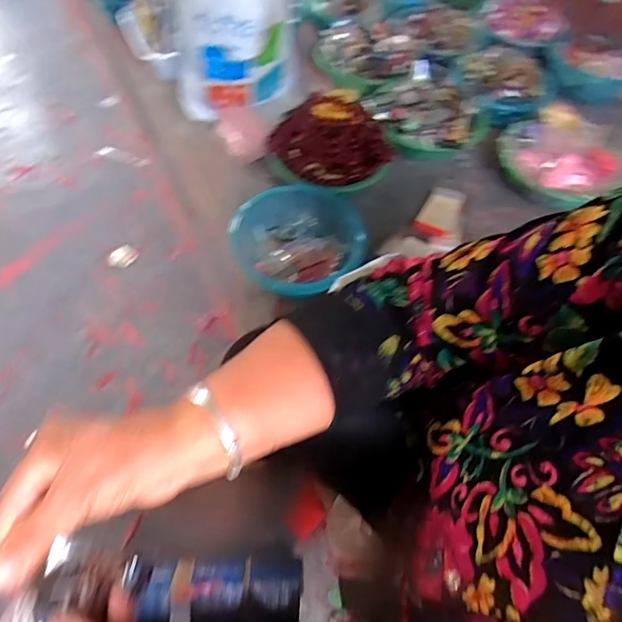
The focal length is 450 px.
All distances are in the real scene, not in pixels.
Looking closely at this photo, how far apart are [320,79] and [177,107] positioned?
34.9 cm

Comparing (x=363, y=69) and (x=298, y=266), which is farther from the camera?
(x=363, y=69)

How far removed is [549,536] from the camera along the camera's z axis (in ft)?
0.72

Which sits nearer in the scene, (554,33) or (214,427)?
(214,427)

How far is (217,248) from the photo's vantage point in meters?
1.13

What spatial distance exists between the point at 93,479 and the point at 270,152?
2.540 ft

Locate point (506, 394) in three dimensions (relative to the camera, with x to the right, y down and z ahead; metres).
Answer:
(0.121, 0.052, 0.278)

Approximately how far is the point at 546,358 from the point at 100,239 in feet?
3.98

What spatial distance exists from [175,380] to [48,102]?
4.028 feet

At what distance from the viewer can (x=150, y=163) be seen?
1.18 metres

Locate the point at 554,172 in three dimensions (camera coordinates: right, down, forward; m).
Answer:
(0.452, -0.257, 0.833)

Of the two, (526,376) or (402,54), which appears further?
(402,54)

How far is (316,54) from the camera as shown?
3.489ft

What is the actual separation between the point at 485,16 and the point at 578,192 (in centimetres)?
68.1

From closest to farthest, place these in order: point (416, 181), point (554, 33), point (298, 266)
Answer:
1. point (298, 266)
2. point (416, 181)
3. point (554, 33)

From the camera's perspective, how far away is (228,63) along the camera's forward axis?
883mm

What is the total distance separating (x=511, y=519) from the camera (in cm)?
24.5

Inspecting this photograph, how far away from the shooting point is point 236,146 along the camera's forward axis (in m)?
0.94

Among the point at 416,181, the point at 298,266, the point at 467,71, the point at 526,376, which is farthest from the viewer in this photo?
the point at 467,71

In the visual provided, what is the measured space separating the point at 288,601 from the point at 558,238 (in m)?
0.44

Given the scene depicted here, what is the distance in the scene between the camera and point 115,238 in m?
1.23

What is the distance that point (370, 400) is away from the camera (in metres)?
0.36

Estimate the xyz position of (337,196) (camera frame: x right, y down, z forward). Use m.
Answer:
(0.050, -0.213, 0.840)
